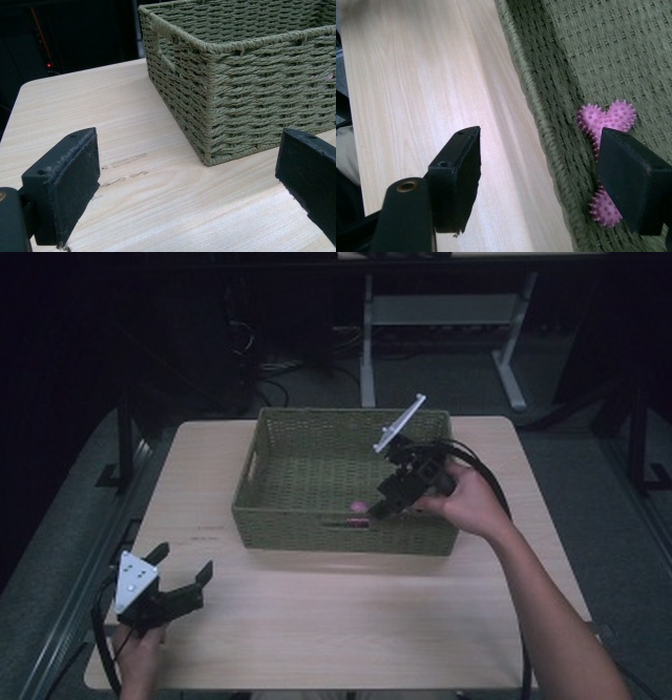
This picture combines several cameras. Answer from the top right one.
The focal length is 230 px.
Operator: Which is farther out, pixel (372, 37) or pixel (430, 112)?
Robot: pixel (372, 37)
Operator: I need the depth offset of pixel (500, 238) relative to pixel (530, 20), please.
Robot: approximately -50 mm
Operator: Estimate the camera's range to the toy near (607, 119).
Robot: approximately 215 mm
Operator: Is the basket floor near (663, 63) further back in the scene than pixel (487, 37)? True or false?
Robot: false
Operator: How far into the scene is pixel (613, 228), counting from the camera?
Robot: approximately 216 mm
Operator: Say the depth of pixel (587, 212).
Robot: approximately 224 mm
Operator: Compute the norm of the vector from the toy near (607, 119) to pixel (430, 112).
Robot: approximately 212 mm
